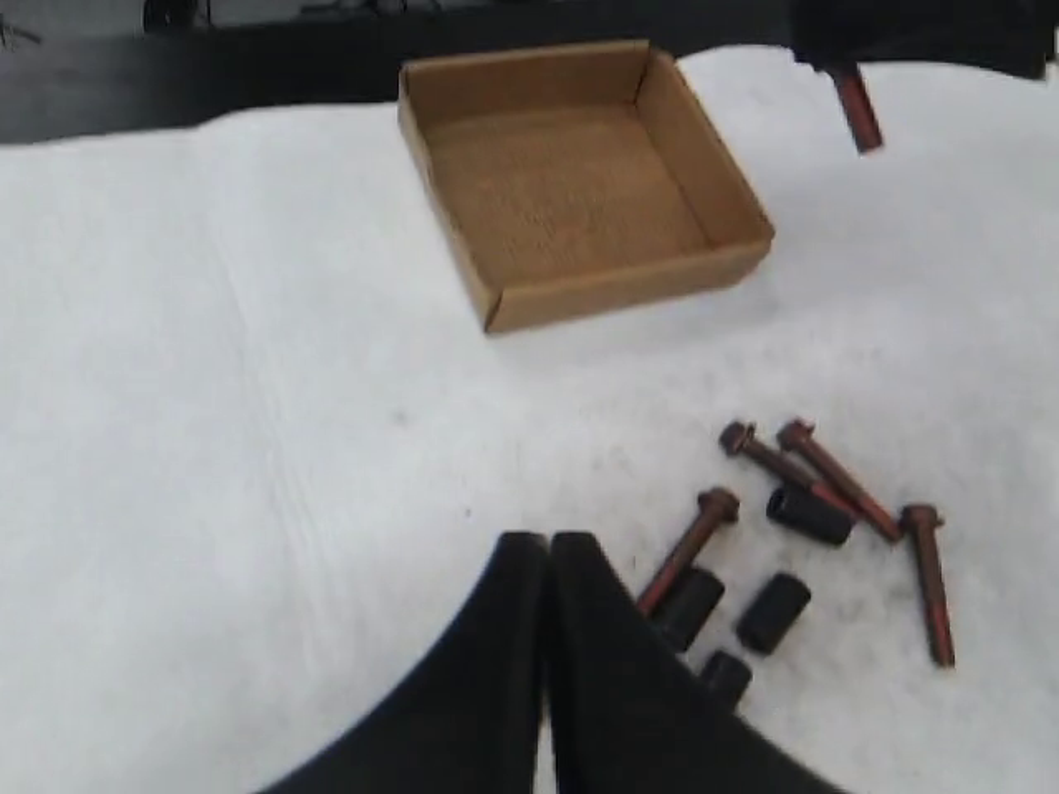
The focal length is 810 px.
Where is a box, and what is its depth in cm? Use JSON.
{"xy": [629, 290], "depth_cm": 40.2}
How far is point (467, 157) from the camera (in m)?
0.45
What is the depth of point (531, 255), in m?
0.43
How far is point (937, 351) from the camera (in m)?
0.46
